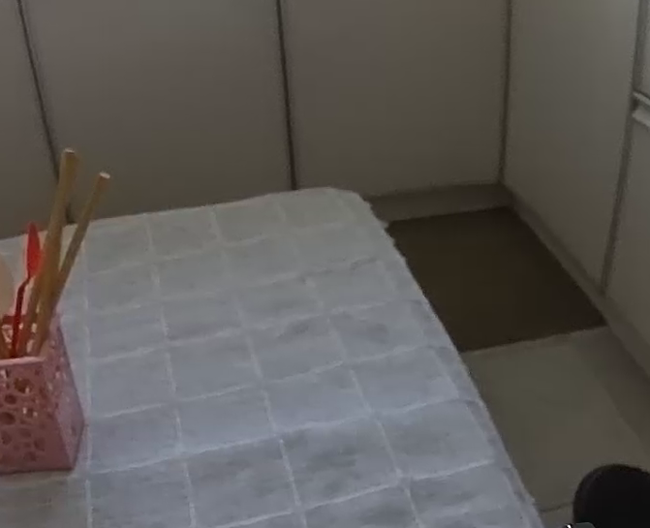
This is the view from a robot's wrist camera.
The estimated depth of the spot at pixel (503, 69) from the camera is 1.195 m.
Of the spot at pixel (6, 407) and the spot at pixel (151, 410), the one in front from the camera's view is the spot at pixel (6, 407).
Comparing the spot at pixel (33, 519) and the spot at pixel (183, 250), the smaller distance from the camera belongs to the spot at pixel (33, 519).
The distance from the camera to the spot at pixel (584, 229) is 1.041 m.
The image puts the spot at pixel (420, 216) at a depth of 1.357 m.
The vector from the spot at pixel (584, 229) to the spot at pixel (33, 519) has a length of 0.872 m.
